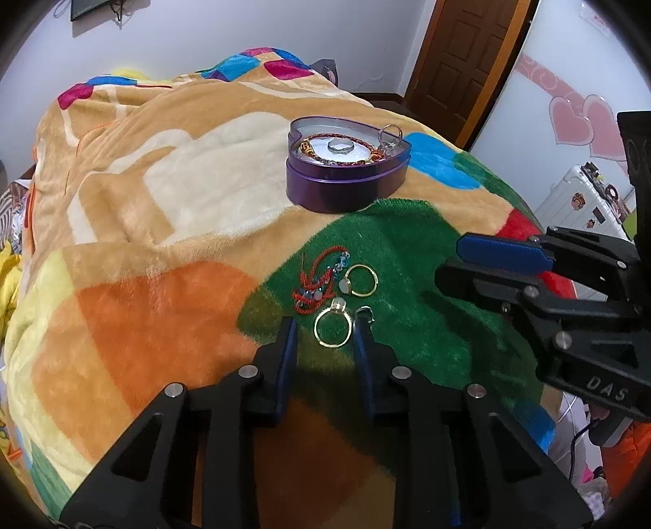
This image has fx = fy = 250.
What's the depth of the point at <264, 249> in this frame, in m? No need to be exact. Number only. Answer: 0.14
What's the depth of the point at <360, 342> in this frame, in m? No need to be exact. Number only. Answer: 0.10
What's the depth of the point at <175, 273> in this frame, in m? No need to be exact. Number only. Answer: 0.12
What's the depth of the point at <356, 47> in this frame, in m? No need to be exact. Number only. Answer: 1.25
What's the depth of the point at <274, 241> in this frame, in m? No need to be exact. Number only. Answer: 0.14
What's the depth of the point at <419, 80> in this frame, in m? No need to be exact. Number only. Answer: 1.55
